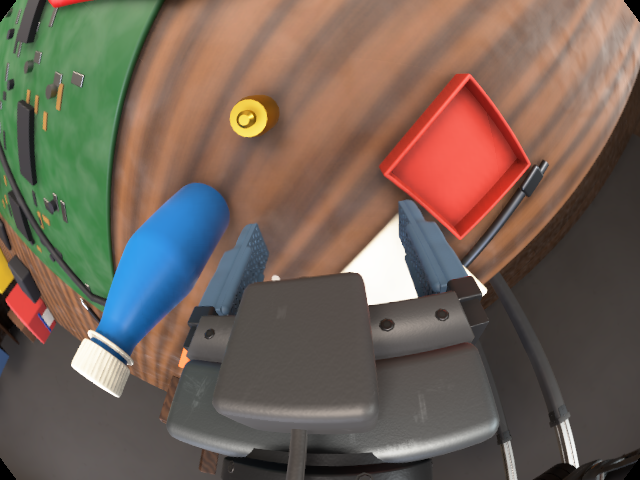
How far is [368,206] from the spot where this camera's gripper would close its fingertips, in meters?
0.038

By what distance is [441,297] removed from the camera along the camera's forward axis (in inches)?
2.66

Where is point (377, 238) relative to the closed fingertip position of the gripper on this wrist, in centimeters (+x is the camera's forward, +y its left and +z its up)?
(2.2, -3.9, -0.7)

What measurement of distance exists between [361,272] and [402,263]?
0.036 m

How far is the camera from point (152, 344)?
364mm

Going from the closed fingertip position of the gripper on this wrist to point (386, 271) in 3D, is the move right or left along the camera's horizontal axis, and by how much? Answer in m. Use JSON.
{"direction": "right", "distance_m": 0.051}

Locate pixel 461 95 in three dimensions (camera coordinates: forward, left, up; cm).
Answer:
(11.4, -9.4, 9.6)

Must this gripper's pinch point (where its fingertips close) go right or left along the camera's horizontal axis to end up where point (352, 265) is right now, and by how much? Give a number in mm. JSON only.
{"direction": "right", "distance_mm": 21}

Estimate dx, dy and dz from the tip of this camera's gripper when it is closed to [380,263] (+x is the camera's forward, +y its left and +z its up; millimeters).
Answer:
(32, -44, -27)

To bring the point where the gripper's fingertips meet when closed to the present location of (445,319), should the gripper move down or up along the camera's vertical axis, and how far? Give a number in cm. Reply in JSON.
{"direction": "down", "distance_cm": 3.2}

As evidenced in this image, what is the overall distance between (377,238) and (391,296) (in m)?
0.065

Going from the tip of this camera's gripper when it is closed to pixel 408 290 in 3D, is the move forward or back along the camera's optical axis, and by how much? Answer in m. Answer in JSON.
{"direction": "forward", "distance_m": 0.044}

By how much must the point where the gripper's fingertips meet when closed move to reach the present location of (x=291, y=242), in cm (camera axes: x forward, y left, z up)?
(3.6, 3.0, -1.0)

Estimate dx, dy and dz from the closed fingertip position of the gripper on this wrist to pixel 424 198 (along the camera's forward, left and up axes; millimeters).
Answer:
(4, -73, 24)

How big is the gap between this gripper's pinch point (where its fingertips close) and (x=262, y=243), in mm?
48

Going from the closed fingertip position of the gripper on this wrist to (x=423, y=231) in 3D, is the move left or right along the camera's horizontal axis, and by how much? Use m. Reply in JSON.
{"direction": "right", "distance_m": 0.047}

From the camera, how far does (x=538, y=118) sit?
11.2 centimetres

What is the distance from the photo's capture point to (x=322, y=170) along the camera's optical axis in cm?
15.7

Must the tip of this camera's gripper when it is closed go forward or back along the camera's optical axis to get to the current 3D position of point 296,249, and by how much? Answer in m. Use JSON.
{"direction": "forward", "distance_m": 0.041}

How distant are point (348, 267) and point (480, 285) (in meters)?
0.137
